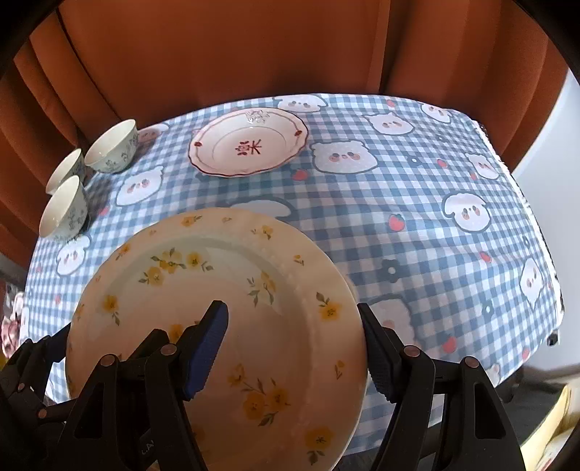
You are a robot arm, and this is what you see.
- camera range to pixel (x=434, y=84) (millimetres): 350
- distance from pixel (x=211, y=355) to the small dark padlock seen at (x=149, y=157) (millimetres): No small dark padlock in this image
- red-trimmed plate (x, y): (x=250, y=145)
